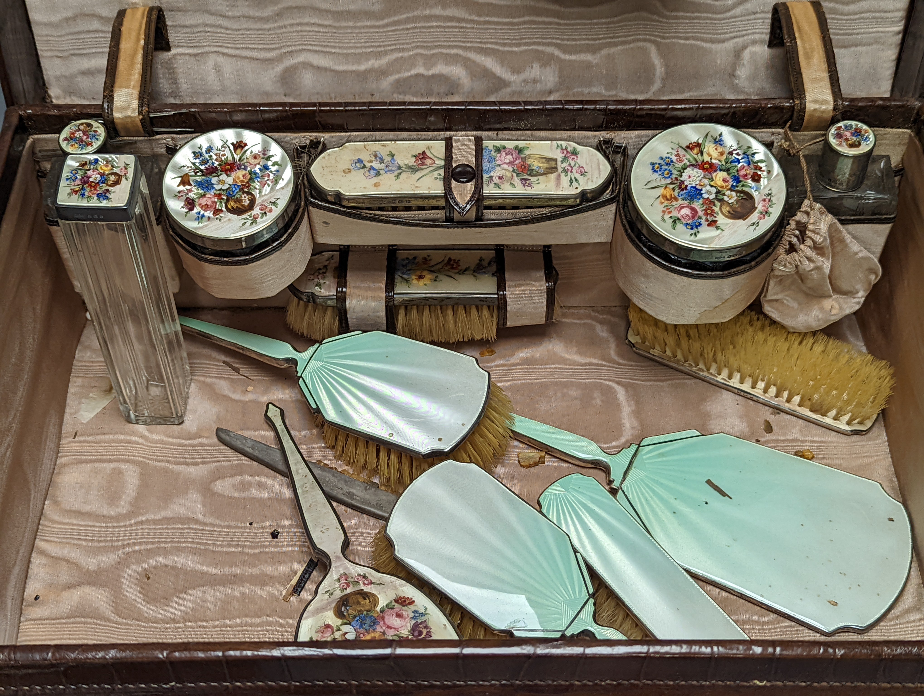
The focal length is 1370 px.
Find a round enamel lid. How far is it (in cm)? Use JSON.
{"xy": [707, 189], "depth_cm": 78.0}
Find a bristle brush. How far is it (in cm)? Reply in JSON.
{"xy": [773, 367], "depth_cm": 83.7}
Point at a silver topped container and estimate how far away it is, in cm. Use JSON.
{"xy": [237, 213], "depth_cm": 77.6}
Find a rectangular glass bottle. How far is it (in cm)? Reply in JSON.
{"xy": [125, 283], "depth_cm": 77.8}
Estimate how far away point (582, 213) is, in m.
0.789
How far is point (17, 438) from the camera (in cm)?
79.0
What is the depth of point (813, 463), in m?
0.813
